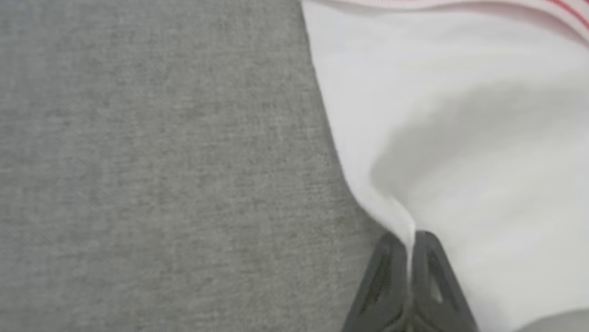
Distance, the spot at pixel [507, 259] to the white sleeve at [552, 168] (mm)? Digits only. 32
what's the real distance the spot at pixel [99, 206] to the spot at pixel [80, 285]
[mm] Digits only. 18
i need the depth for the spot at pixel [99, 206]
[mm] Digits only. 110
distance from camera to the white sleeve at [552, 168] (mm)? Digits only. 108
How long would a straight line from the spot at pixel [441, 143] to the spot at pixel [575, 247] be (mm)? Digits only. 43
What's the depth of the spot at pixel [441, 143] in this frame (mm)? Digits only. 112
Does the spot at pixel [369, 112] appear deeper in the image than the spot at pixel [575, 247]? yes
Can you tell how far the spot at pixel [80, 285] is from the camera (mm)? Digits only. 101
